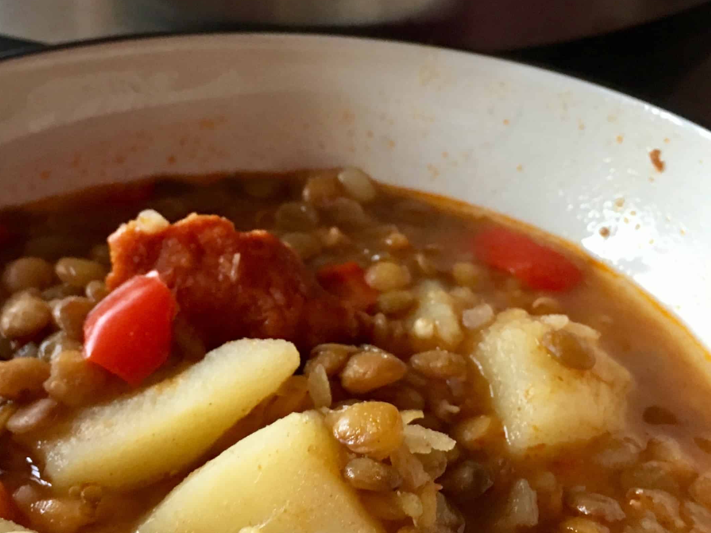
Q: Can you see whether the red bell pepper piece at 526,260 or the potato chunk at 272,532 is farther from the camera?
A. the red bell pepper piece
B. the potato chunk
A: A
